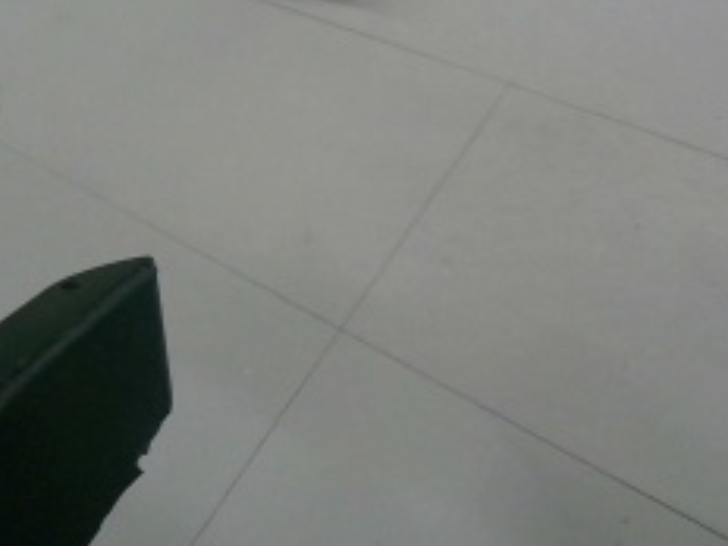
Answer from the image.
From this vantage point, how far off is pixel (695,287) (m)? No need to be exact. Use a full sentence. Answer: Measured from the camera, pixel (695,287) is 0.16 m away.
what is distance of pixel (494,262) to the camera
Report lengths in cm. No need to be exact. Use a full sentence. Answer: From where the picture was taken, pixel (494,262) is about 18 cm away.
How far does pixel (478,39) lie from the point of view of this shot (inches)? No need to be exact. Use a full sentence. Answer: In camera coordinates, pixel (478,39) has a depth of 9 in.
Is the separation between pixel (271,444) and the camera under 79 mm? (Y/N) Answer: N.
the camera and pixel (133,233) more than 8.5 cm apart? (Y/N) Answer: Y.
